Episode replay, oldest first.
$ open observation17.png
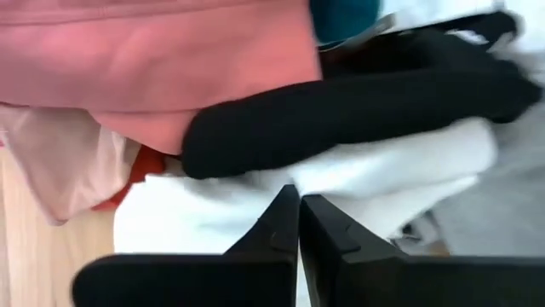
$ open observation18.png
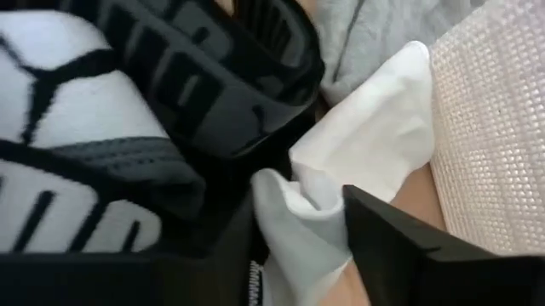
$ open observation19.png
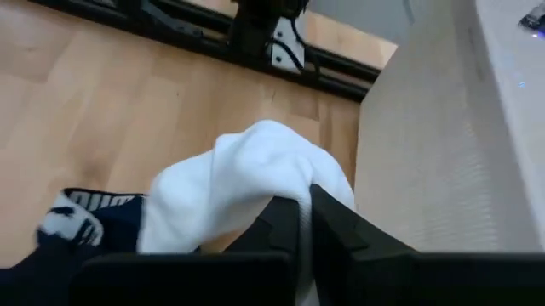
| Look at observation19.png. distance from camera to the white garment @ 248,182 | 10cm. |
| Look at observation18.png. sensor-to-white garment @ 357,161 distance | 14cm. |
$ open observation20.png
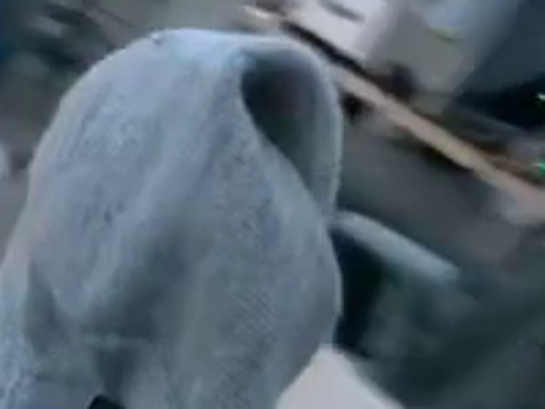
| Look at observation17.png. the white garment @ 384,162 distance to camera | 12cm. |
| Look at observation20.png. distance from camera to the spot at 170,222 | 9cm. |
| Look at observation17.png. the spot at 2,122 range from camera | 15cm. |
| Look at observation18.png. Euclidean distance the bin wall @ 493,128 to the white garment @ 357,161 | 10cm. |
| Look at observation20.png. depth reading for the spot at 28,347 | 10cm. |
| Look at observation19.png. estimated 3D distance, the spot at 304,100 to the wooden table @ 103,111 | 25cm. |
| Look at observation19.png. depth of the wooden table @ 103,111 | 29cm. |
